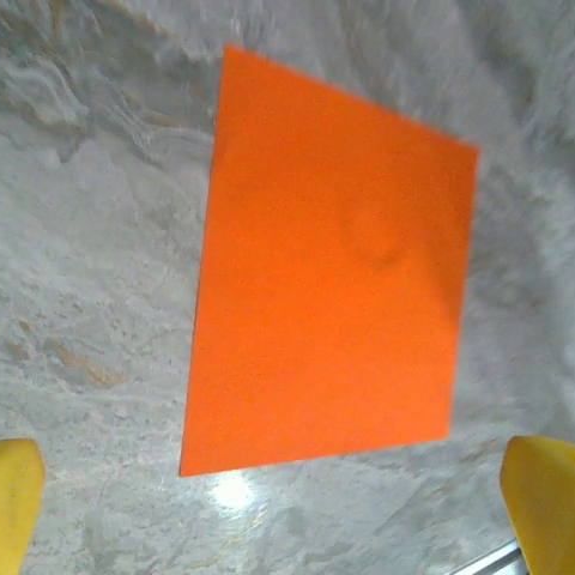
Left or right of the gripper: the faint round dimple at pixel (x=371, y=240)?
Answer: Right!
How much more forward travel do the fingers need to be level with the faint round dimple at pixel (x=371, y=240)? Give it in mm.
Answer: Roughly 183 mm.
